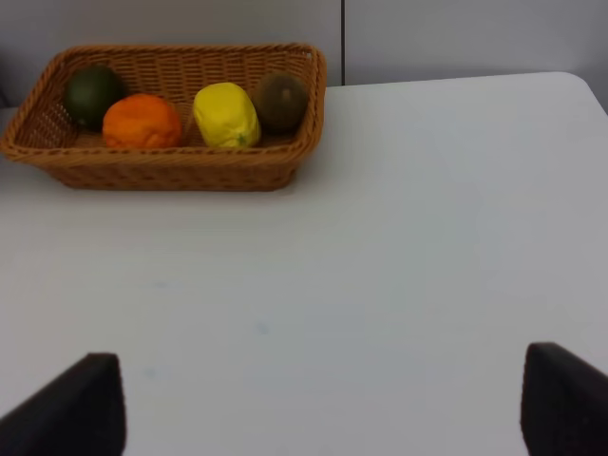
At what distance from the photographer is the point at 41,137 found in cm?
57.9

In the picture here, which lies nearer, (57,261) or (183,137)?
(57,261)

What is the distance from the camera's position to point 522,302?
45.4cm

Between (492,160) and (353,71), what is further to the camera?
(353,71)

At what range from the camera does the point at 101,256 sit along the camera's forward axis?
0.51m

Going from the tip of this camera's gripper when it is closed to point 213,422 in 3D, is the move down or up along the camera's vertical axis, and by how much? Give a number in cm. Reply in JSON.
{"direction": "down", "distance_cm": 9.9}

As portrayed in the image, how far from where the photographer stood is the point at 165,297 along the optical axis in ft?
1.55

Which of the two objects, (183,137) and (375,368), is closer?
(375,368)

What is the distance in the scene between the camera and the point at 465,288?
0.47 metres

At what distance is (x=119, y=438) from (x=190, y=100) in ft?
1.99

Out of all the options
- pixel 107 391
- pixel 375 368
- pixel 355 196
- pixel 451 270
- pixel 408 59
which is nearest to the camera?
pixel 107 391

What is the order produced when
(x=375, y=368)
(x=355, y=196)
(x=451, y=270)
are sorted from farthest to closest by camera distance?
(x=355, y=196), (x=451, y=270), (x=375, y=368)

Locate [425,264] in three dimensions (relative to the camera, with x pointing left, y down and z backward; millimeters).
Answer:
(-105, 28, -487)

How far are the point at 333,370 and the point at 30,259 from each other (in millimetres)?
288

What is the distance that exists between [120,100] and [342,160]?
0.26m

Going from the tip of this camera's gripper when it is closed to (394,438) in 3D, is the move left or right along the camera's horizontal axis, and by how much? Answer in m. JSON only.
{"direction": "right", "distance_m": 0.056}

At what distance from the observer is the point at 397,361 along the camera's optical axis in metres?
0.42

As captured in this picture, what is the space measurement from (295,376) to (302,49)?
15.28 inches

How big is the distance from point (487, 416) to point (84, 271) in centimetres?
34.2

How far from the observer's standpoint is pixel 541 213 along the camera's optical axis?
0.53 metres

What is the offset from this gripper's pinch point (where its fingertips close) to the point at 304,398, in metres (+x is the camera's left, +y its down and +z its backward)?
(0.003, 0.086, -0.281)

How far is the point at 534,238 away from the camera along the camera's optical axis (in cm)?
50.3

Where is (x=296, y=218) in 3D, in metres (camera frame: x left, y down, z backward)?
(0.004, -0.013, -0.535)

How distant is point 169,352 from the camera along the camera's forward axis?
433mm

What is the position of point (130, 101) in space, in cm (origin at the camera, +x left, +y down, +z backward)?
(17.2, -13.1, -57.9)

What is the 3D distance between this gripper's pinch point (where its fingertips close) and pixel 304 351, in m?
0.32

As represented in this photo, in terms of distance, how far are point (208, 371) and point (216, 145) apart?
23.7cm
